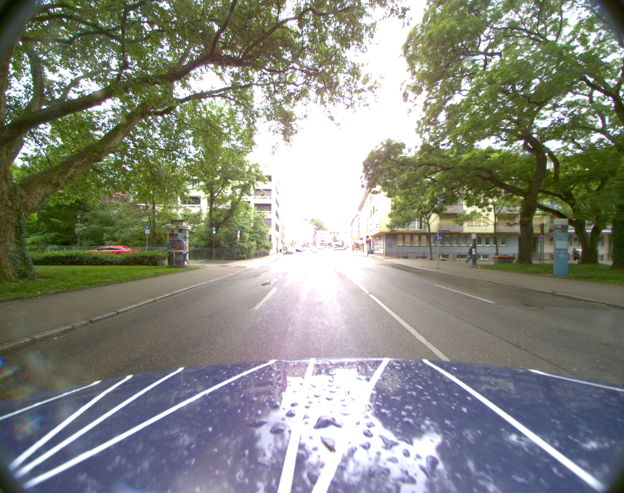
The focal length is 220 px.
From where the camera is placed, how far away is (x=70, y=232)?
88.3 feet

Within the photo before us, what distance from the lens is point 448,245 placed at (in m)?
35.0

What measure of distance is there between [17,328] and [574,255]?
120ft

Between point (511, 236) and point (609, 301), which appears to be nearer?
point (609, 301)

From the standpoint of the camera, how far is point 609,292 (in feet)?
25.6

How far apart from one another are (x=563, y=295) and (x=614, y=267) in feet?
28.3

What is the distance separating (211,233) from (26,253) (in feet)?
56.7

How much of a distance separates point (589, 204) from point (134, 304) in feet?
63.7

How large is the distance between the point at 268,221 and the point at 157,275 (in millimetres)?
35607

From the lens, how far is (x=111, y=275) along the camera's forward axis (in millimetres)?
10155

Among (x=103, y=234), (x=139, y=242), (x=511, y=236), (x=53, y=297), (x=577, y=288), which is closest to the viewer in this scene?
(x=53, y=297)

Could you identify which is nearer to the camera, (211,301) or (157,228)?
(211,301)

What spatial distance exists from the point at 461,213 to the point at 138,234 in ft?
146

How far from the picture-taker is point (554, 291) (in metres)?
8.10

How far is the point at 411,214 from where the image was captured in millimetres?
24343

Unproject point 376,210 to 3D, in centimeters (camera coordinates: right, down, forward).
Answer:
(1074, -648, 3733)

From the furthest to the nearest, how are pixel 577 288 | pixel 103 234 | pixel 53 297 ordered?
1. pixel 103 234
2. pixel 577 288
3. pixel 53 297

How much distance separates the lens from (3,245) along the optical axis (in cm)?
679

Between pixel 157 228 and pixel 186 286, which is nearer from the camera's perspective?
pixel 186 286

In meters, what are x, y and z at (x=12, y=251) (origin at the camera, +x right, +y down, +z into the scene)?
(-9.70, 0.09, 7.07)

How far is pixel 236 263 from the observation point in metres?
20.7

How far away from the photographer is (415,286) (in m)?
9.30

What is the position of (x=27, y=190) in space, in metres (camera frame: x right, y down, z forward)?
(-9.79, -2.01, 7.50)
